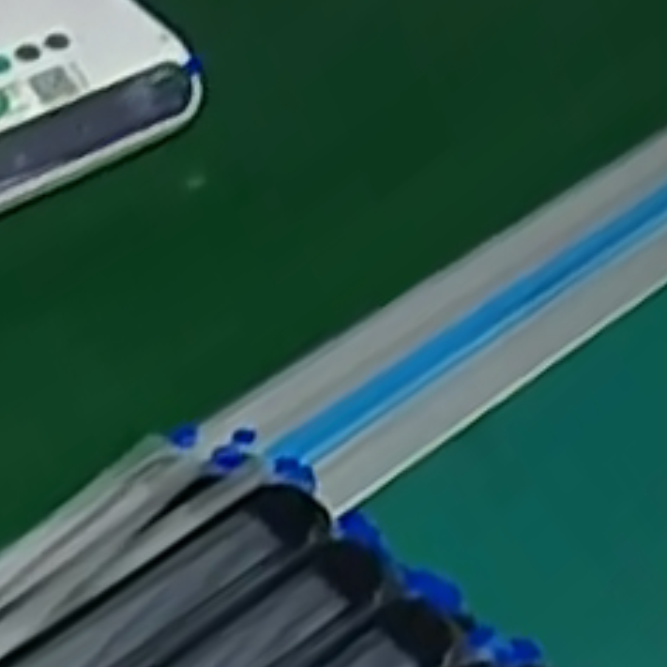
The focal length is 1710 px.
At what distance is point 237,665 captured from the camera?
0.32 m

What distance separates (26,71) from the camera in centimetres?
45.4

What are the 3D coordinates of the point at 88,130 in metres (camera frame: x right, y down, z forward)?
(-0.065, -0.054, 0.456)

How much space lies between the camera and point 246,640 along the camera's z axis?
0.32 meters

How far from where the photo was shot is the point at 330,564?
0.33m

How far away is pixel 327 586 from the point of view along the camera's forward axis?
326 mm

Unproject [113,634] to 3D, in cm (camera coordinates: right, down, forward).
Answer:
(-4.0, 5.5, 32.0)

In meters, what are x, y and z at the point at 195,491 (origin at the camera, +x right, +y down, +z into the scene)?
(-0.028, 0.032, 0.351)

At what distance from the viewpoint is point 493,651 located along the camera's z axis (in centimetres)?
31.6

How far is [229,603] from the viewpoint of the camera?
325mm

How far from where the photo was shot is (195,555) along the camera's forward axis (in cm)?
33.5

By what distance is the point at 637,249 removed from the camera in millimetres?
437
